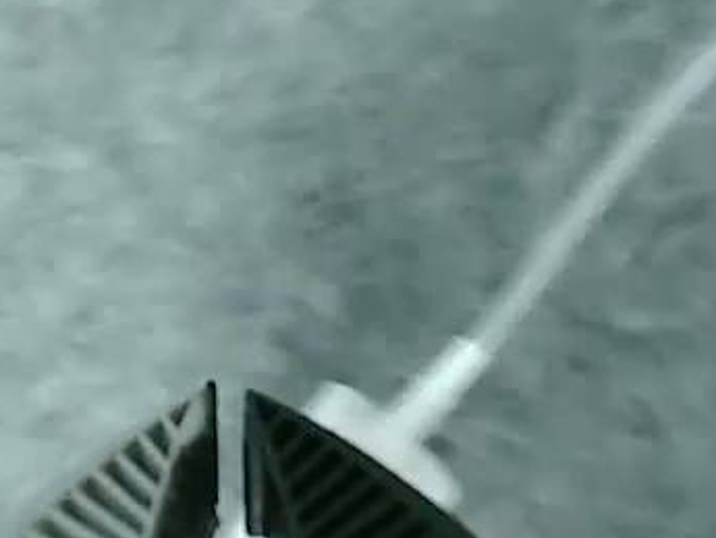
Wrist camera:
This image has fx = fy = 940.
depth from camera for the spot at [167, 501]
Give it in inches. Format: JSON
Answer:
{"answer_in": 3.9}
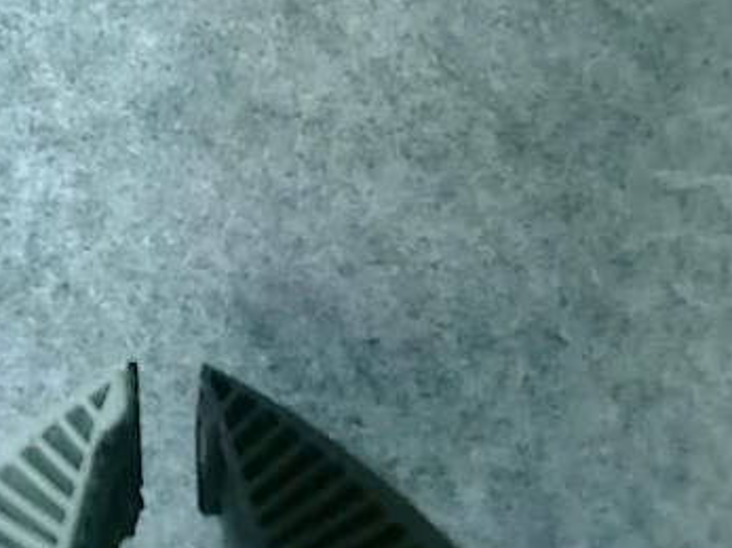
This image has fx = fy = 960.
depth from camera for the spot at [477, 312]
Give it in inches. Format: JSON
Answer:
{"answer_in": 6.5}
